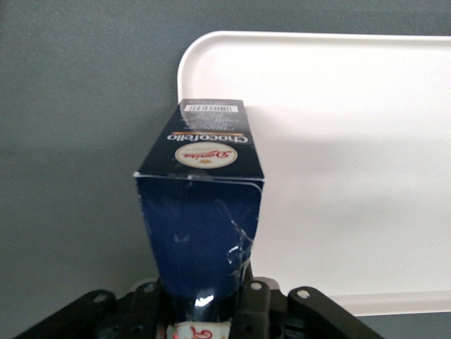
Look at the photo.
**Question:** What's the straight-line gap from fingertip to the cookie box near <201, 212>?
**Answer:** It's 8.8 centimeters.

